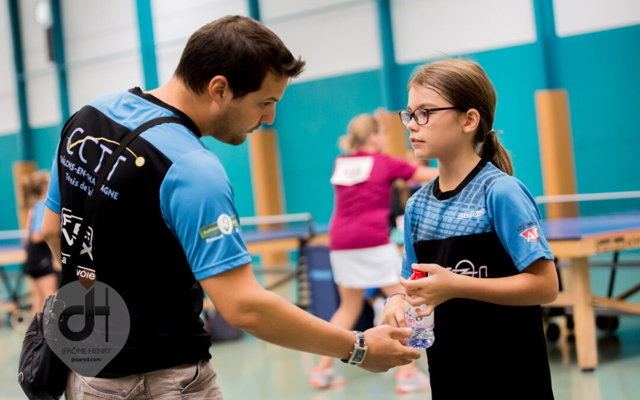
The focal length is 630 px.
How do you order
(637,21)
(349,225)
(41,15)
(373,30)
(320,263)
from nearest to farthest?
(349,225) → (320,263) → (637,21) → (373,30) → (41,15)

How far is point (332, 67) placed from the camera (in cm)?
1134

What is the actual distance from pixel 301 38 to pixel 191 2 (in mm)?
2625

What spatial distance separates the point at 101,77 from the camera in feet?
44.7

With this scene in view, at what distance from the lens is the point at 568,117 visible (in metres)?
9.03

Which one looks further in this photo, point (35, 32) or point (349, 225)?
point (35, 32)

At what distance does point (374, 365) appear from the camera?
66.6 inches

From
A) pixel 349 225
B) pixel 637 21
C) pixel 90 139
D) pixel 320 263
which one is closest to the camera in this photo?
pixel 90 139

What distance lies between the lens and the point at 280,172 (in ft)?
38.8

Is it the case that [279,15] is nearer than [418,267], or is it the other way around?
[418,267]

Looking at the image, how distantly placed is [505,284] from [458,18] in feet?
29.7

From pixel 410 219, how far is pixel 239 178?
10.4m

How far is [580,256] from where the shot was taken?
13.7 ft

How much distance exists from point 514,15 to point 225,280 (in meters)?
9.07

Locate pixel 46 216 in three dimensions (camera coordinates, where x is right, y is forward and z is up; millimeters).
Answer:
(-771, 1789, -47)

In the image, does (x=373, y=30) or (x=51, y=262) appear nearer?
(x=51, y=262)

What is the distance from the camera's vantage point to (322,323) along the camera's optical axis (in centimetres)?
156

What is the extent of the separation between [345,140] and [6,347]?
456 centimetres

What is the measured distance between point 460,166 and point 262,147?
972 cm

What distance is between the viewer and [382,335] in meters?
1.70

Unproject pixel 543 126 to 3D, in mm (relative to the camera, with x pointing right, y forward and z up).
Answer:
(3116, 8844, 1023)

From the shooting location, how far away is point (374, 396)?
4105 mm

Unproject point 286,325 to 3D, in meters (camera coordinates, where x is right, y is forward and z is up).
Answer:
(-0.08, 1.49, -0.29)
